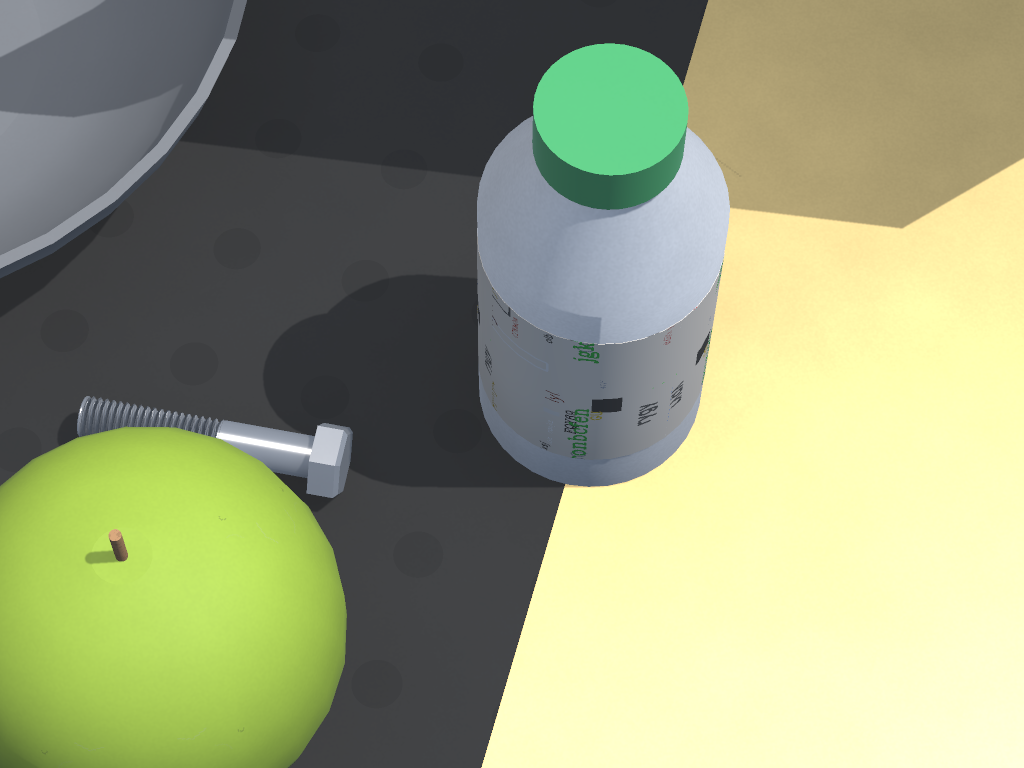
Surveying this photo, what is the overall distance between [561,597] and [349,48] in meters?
0.156

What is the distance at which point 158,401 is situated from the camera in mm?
608

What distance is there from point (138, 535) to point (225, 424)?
86 millimetres

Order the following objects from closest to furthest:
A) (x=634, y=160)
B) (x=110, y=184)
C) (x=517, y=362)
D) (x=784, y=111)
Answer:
(x=634, y=160) < (x=517, y=362) < (x=110, y=184) < (x=784, y=111)

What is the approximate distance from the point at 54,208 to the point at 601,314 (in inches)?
6.12

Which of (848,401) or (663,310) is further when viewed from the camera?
(848,401)

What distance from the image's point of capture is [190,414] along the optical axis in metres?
0.607

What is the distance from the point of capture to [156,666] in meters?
0.503

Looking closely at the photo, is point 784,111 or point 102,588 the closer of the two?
point 102,588

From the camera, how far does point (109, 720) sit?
0.504 metres

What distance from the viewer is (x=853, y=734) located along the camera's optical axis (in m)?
0.574

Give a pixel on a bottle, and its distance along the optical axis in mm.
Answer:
(598, 270), 518 mm

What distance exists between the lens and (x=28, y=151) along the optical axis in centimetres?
63.3

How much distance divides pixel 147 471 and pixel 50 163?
13.5cm

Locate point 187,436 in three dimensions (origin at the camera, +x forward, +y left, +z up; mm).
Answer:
(535, 67, -11)

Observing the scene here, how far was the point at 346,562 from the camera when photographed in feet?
1.938

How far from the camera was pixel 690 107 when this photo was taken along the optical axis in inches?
25.42

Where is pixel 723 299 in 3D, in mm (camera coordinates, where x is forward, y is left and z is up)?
(622, -50, 20)
